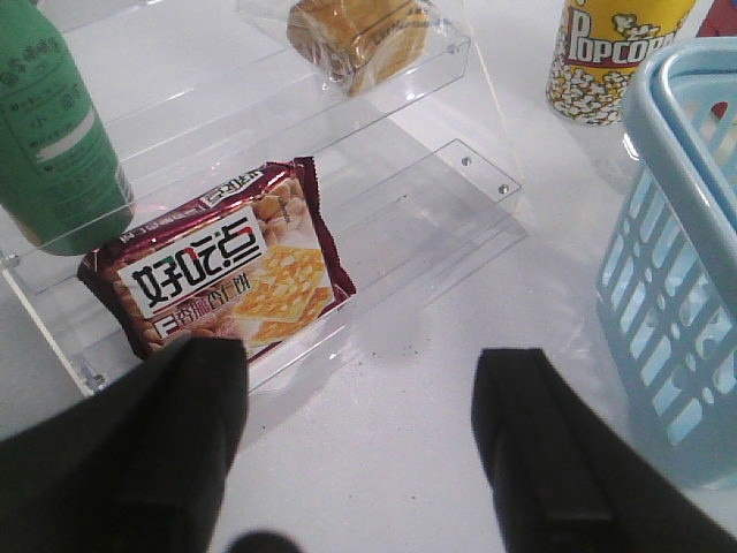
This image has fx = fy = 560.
Operator: So how far away from us is pixel 350,494 in this picture?
1: 1112 millimeters 2: 349 millimeters 3: 1984 millimeters 4: 623 millimeters
Robot: 2
Operator: Compare the depth of pixel 534,119 and pixel 450,350. Which is farther?
1: pixel 450,350 2: pixel 534,119
Robot: 2
Operator: How far back from the lens is pixel 332,35?
1: 95 millimeters 2: 361 millimeters 3: 49 millimeters 4: 185 millimeters
Robot: 2
Operator: Is the camera closer to pixel 575,304 than to pixel 165,363?
1: No 2: Yes
Robot: 1
Operator: the depth at pixel 279,516?
1: 185 millimeters 2: 342 millimeters 3: 635 millimeters
Robot: 2
